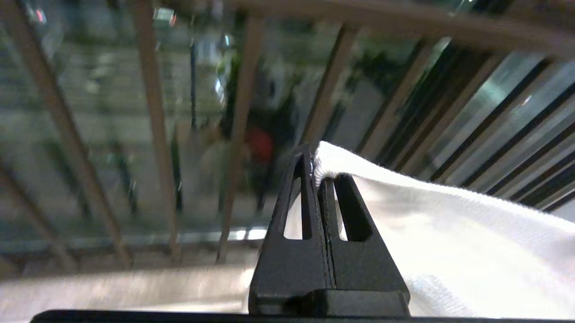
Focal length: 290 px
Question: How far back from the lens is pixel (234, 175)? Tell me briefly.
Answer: Pixel (234, 175) appears at a camera distance of 0.645 m.

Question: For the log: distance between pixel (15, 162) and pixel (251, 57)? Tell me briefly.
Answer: The straight-line distance between pixel (15, 162) and pixel (251, 57) is 0.457 m.

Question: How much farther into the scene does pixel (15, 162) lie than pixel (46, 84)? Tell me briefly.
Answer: The camera's distance to pixel (15, 162) is greater than its distance to pixel (46, 84) by 0.094 m.

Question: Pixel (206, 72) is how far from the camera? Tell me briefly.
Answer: From the lens, pixel (206, 72) is about 0.451 m away.

